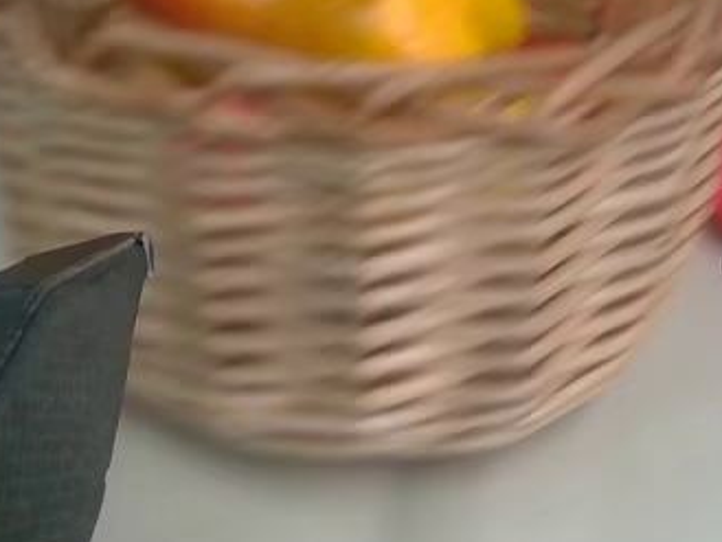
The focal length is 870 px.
is the camera less than 10 inches away from the spot at (306, 154)
Write 1 for yes and 0 for no.
Answer:
1
Compute the depth of the wicker basket at (345, 202) in camera coordinates. (in inches) Answer in a sentence.
Answer:
The image puts the wicker basket at (345, 202) at a depth of 6.1 inches.
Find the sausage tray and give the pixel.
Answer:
I can't spot any sausage tray.
